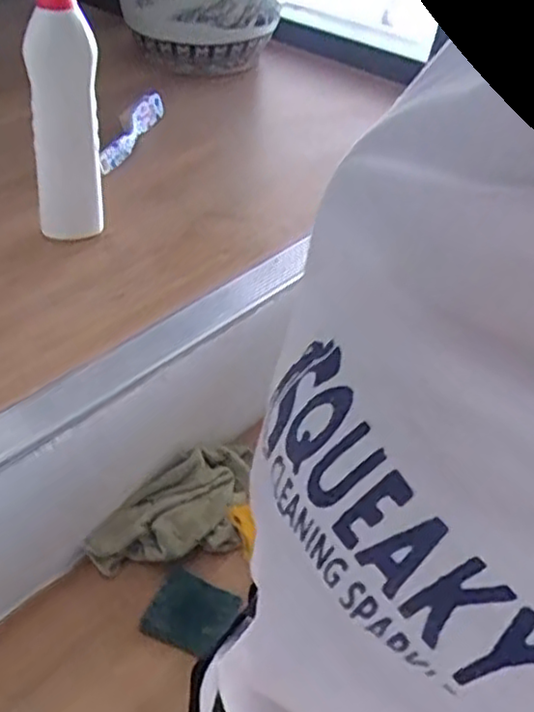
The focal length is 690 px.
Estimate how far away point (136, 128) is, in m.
0.905
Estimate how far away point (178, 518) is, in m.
0.703
